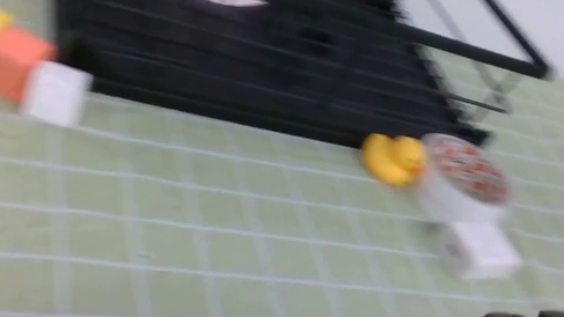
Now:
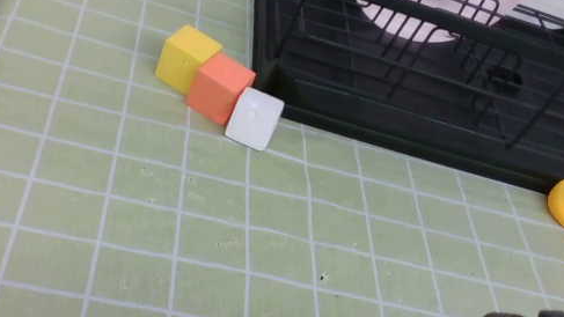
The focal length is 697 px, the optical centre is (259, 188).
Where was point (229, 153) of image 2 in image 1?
[29, 132]
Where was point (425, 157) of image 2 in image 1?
[243, 122]
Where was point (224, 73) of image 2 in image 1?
[15, 46]
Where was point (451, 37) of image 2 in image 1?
[259, 0]
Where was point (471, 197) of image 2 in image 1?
[290, 157]
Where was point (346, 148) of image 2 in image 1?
[162, 118]
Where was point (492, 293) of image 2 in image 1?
[317, 250]
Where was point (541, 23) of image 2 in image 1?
out of view
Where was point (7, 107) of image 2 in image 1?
out of view
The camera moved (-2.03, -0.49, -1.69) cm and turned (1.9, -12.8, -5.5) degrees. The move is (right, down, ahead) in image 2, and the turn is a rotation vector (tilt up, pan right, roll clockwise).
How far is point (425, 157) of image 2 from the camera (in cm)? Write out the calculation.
In image 1: (243, 122)
Lens distortion: small
Without the rotation = (243, 122) rotated by (-1.9, 12.8, 5.5) degrees = (406, 151)
Parallax in x = 406 - 425 = -19 px
Pixels from centre = 406 - 259 = 147 px
Depth = (focal length * move right - pixels from centre * move ahead) / parallax = (697 * (-2.03) - 147 * (-1.69)) / (-19) = (-1414.91 - (-248.43)) / (-19) = -1166.48 / (-19) = 61.4 cm
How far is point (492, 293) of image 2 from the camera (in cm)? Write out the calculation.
In image 1: (317, 250)
Lens distortion: small
Without the rotation = (317, 250) rotated by (-1.9, 12.8, 5.5) degrees = (472, 290)
Parallax in x = 472 - 492 = -20 px
Pixels from centre = 472 - 259 = 213 px
Depth = (focal length * move right - pixels from centre * move ahead) / parallax = (697 * (-2.03) - 213 * (-1.69)) / (-20) = (-1414.91 - (-359.97)) / (-20) = -1054.94 / (-20) = 52.7 cm
